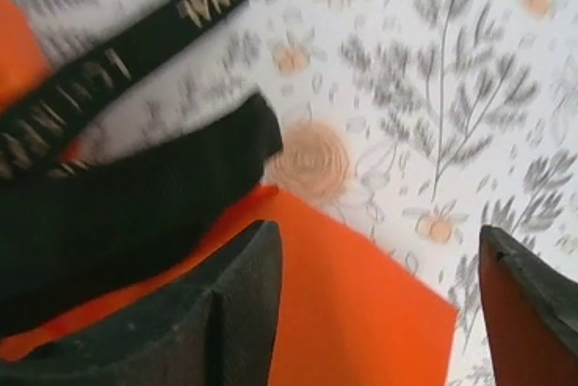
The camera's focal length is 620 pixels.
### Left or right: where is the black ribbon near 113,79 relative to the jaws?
Left

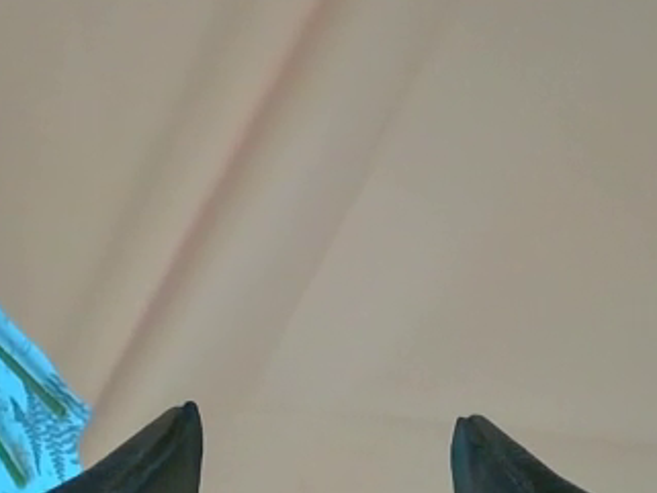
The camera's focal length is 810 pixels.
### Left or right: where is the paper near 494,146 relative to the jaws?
Right

